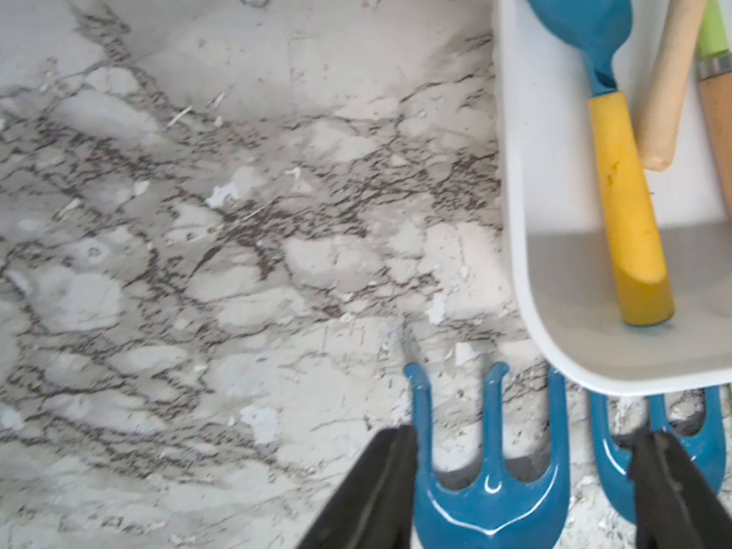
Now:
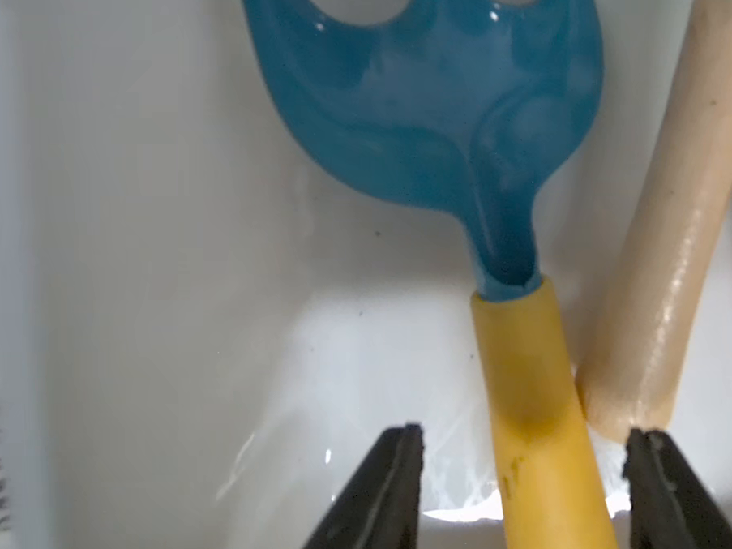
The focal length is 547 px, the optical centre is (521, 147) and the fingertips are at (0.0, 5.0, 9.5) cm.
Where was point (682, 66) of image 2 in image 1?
out of view
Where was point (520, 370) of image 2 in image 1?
[616, 120]
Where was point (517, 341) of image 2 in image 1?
[614, 108]
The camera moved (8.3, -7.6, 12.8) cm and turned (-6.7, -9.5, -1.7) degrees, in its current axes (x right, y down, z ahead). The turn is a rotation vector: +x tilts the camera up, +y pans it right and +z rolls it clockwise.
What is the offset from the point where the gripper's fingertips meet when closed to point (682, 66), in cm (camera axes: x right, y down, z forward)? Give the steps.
In image 1: out of view, so can't triangulate
Depth by eye: about 10.0 cm
Right of the camera = (x - centre x) * depth / focal length = (682 - 521) * 10.0 / 547 = 2.9 cm
Down from the camera = (y - centre y) * depth / focal length = (66 - 147) * 10.0 / 547 = -1.5 cm
From the fingertips = (right, down, depth) - fingertips = (2.9, -1.5, 10.0) - (0.0, 5.0, 9.5) = (2.9, -6.5, 0.5) cm
Between the fingers? no
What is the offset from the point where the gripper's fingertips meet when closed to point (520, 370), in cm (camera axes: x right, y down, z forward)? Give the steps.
In image 1: (616, 120)
Lens distortion: small
Without the rotation = (616, 120) rotated by (6.7, 9.5, 1.7) degrees = (717, 57)
Shift in y = 57 - 370 = -313 px
Pixels from centre = 57 - 147 = -90 px
Depth = (focal length * move down - pixels from centre * move ahead) / shift = (547 * (-7.6) - (-90) * 12.8) / (-313) = (-4157.2 - (-1152)) / (-313) = -3005.2 / (-313) = 9.6 cm
Right of the camera: about 0.0 cm
Down from the camera: about 3.7 cm
From the fingertips = (right, down, depth) - fingertips = (0.0, 3.7, 9.6) - (0.0, 5.0, 9.5) = (0.0, -1.3, 0.1) cm
Between the fingers? maybe
